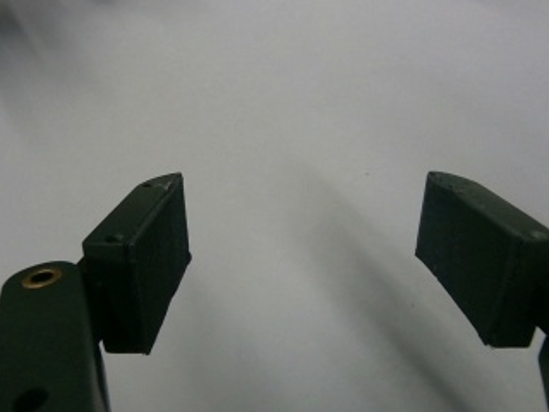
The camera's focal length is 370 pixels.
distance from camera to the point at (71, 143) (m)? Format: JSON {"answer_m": 0.222}
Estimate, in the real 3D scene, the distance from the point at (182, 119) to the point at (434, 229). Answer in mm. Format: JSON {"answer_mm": 154}
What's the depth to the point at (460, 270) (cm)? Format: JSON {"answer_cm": 8.8}
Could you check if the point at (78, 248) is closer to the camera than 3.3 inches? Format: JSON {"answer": false}
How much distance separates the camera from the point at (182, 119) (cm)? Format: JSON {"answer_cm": 20.8}
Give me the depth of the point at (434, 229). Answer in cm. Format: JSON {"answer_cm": 9.8}
